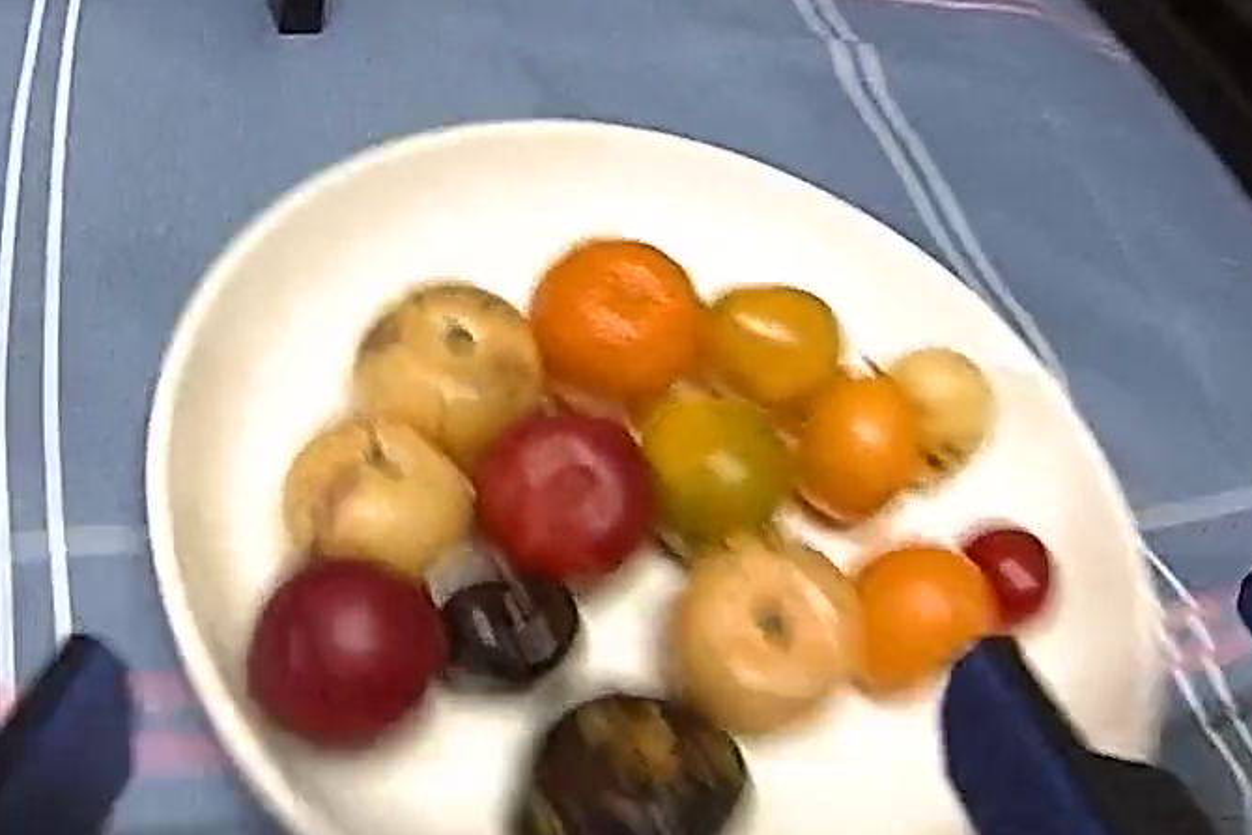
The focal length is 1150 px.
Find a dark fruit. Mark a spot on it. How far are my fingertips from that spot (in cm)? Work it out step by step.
Where the fingertips would meet: at (528, 631), depth ≈ 13.1 cm
Dark fruit: at (350, 643), depth ≈ 19.8 cm
Forward = object depth - fingertip depth = 19.8 - 13.1 = 6.7 cm
Right of the fingertips ≈ -3.2 cm
Down from the fingertips ≈ 2.1 cm
Distance = sqrt(forward^2 + right^2 + down^2) = sqrt(6.7^2 + (-3.2)^2 + 2.1^2) = 7.7 cm
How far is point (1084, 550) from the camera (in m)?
0.29
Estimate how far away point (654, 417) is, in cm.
27.2
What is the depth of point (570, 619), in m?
0.23
